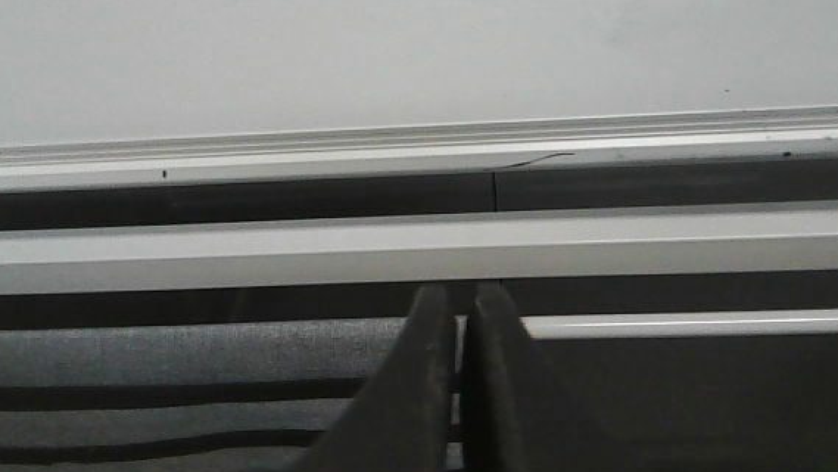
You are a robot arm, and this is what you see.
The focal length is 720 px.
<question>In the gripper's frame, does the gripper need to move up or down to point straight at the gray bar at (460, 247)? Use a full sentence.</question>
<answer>In the gripper's frame, pointing straight at the gray bar at (460, 247) requires the gripper to move down.</answer>
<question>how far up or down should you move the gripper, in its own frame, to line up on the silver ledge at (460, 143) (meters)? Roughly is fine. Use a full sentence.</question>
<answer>For the arm to point straight at the silver ledge at (460, 143), its up/down shift in the gripper's own frame is 0.02 metres down.</answer>
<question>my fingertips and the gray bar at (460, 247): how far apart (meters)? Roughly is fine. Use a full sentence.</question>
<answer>The distance from the fingertips to the gray bar at (460, 247) is 0.17 metres.</answer>
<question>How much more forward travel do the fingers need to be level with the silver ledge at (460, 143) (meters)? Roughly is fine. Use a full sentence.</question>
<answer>Along the tool axis, the silver ledge at (460, 143) sits beyond the tool tip by 0.14 metres.</answer>
